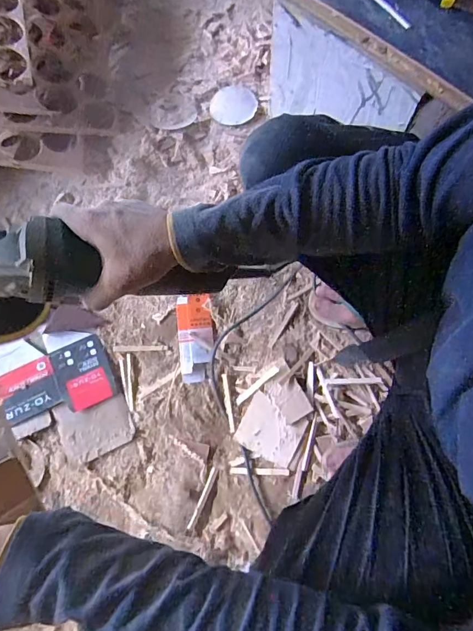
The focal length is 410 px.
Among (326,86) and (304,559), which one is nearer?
(304,559)

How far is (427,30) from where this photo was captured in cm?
50.8

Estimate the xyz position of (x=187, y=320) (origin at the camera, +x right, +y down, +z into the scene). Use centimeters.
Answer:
(-8.5, 0.5, 71.1)

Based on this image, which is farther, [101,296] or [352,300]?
[352,300]

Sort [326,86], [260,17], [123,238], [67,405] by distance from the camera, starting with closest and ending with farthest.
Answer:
1. [123,238]
2. [326,86]
3. [67,405]
4. [260,17]

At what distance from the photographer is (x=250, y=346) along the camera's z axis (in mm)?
718

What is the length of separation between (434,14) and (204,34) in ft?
1.72

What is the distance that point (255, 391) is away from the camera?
695mm

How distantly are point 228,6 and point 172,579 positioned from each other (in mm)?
1049

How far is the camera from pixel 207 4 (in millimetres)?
872

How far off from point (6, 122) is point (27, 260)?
0.52m

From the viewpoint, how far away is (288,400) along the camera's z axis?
685mm

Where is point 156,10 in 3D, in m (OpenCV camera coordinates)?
(-0.182, -0.694, 0.872)

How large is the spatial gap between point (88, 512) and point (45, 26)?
87.7 cm

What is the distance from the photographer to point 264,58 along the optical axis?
820 millimetres

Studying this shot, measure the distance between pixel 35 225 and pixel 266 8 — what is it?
81.6cm

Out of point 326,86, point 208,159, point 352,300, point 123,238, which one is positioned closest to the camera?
point 123,238

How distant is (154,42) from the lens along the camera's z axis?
2.781 ft

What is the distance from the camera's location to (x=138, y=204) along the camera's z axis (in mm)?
378

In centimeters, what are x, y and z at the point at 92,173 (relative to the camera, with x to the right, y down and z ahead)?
(-27.7, -27.4, 76.9)

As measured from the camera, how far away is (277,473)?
2.223 ft

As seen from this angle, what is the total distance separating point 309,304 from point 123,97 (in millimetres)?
556
